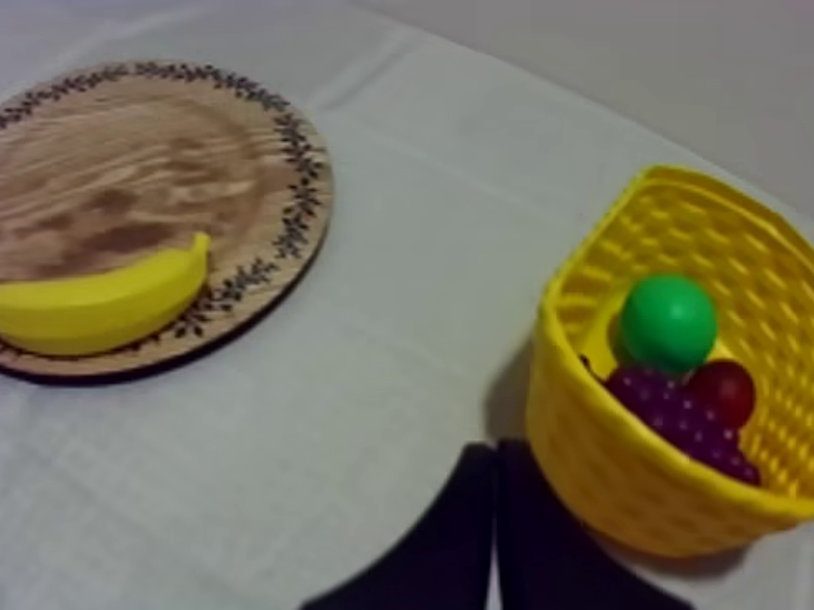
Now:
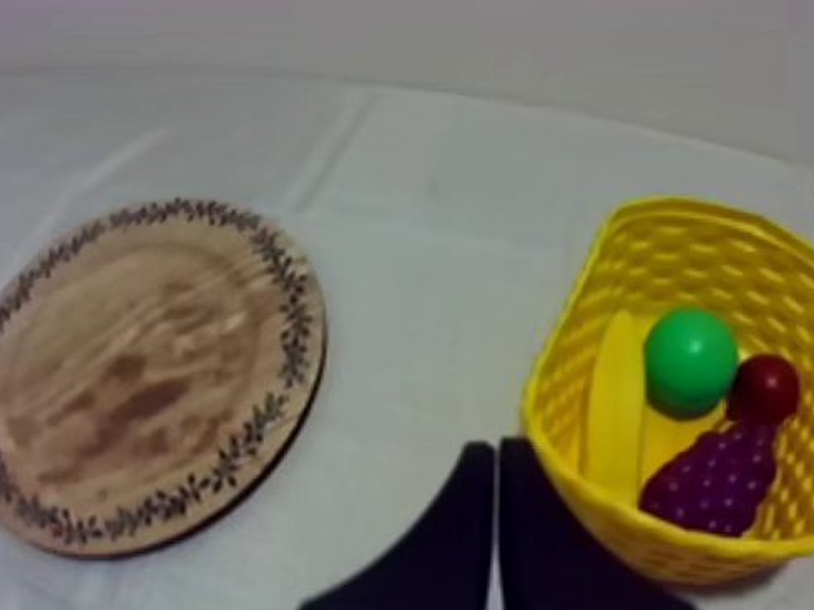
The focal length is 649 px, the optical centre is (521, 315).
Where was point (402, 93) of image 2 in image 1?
[447, 42]
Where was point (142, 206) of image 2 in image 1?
[171, 64]
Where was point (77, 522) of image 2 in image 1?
[15, 333]
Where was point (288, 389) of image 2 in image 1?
[279, 259]
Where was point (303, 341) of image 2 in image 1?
[305, 220]
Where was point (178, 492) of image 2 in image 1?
[136, 329]
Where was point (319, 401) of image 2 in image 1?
[309, 279]
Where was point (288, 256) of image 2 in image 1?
[308, 143]
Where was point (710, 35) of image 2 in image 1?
[752, 66]
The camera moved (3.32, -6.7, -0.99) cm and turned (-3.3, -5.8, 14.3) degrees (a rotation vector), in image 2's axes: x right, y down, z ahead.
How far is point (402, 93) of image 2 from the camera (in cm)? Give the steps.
Same point in image 1: (447, 42)
Lens distortion: too large to triangulate
Depth: about 59.2 cm
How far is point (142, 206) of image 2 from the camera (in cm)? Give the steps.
Same point in image 1: (171, 64)
Lens distortion: too large to triangulate
Depth: about 46.7 cm
